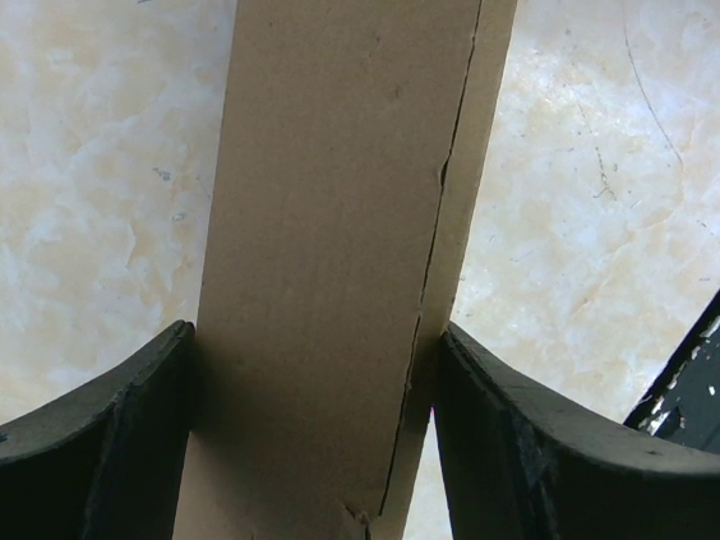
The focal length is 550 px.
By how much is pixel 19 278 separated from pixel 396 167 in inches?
11.39

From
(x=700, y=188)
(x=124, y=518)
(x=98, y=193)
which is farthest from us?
(x=700, y=188)

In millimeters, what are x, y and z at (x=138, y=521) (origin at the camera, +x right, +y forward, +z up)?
(-39, 93, -44)

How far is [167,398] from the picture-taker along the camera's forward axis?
0.11m

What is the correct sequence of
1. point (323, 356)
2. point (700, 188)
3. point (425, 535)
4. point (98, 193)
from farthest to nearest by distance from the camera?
point (425, 535)
point (700, 188)
point (98, 193)
point (323, 356)

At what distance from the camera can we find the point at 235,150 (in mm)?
116

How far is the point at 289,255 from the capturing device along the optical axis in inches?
4.38

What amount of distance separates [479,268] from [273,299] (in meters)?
0.22

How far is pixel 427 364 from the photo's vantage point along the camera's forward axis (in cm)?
10.9

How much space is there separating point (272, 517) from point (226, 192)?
7.1cm

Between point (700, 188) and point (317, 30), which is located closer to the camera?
point (317, 30)

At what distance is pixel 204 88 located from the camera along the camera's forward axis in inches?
11.45

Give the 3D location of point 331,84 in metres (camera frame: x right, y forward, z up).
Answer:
(-0.006, 0.103, 0.035)

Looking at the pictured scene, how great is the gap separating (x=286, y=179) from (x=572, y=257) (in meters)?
0.25

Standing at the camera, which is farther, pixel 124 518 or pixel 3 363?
pixel 3 363

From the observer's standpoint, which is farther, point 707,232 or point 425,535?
point 425,535

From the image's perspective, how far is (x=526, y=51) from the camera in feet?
0.98

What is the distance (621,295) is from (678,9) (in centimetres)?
15.6

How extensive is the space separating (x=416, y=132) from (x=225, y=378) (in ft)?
0.22

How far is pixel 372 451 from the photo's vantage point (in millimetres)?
104

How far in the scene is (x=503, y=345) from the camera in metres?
0.33

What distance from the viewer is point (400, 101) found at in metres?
0.10

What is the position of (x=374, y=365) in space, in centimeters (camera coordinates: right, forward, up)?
(0.3, 10.3, -1.8)
